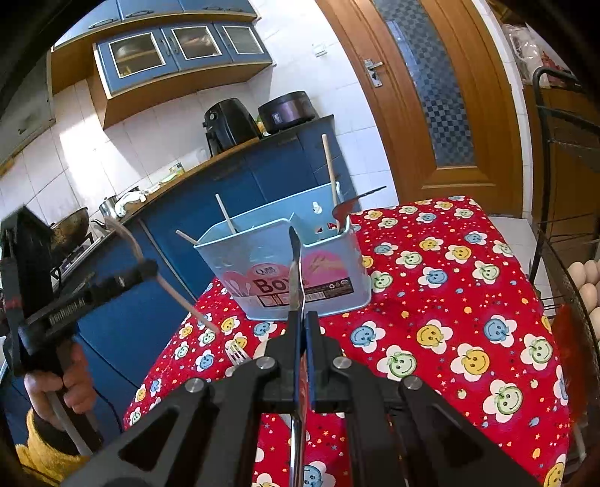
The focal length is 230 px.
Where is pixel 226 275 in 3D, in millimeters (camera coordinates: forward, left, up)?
(286, 96, -19)

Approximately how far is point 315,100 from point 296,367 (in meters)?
1.59

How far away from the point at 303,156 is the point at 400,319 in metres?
1.07

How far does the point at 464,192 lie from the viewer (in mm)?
1077

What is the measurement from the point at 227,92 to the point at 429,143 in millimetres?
1368

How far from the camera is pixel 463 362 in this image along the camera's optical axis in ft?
0.51

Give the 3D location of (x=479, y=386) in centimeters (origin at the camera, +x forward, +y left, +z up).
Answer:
(12.9, -15.3, -10.8)

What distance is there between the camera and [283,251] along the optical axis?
9.39 inches

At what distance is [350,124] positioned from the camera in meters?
1.24

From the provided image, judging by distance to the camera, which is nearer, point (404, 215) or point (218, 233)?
point (218, 233)

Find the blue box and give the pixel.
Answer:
(285, 270)

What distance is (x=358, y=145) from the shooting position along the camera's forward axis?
1.32 metres

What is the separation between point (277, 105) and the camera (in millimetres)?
1082

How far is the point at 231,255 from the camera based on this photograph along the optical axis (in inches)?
10.24

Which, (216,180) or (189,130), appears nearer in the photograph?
(216,180)

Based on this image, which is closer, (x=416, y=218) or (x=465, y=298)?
(x=465, y=298)

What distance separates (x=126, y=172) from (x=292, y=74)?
119.0 cm

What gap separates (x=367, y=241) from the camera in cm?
38.6
